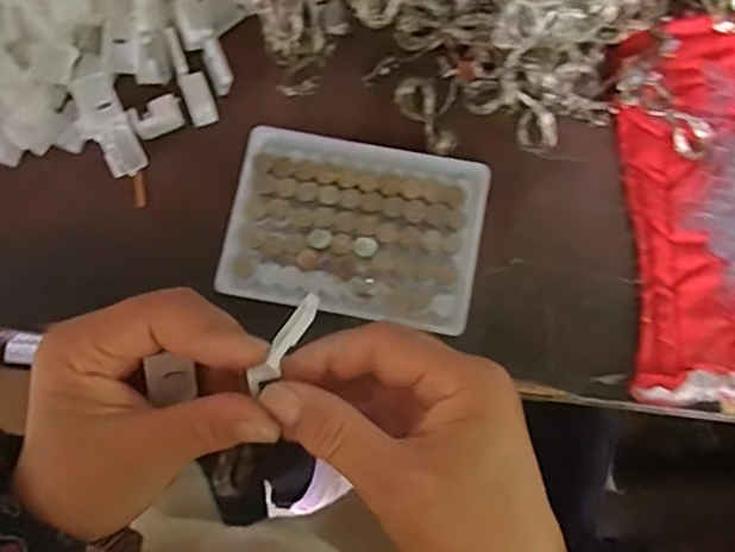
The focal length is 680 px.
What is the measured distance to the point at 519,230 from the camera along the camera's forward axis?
1.217 feet

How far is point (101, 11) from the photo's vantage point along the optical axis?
36.6 cm

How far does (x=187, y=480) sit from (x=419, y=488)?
0.274m

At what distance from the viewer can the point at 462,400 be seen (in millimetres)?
240

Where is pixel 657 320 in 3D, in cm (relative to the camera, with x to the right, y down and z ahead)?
(15.0, 2.3, 35.0)

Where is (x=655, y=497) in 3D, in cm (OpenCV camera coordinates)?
(41.4, 31.9, 97.4)

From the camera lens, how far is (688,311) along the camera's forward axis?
349 mm

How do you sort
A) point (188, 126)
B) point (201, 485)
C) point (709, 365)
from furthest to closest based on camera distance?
point (201, 485), point (188, 126), point (709, 365)

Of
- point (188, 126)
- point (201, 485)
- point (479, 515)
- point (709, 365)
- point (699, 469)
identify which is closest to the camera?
point (479, 515)

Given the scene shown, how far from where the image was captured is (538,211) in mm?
373

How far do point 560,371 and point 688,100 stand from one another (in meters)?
0.168

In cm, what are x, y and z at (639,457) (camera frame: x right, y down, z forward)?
(40.7, 27.1, 101.4)

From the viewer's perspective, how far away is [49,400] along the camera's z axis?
25.2 centimetres

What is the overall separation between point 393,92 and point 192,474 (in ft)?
0.929

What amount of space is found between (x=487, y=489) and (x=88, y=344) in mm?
153

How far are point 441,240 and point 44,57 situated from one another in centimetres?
23.0

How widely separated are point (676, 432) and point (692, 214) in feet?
2.437

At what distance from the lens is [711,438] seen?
0.957 meters

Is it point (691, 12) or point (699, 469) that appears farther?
point (699, 469)

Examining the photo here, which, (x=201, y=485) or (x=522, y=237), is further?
(x=201, y=485)

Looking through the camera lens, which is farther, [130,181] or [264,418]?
[130,181]

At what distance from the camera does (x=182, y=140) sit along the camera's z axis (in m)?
0.383

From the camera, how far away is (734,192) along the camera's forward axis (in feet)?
1.180
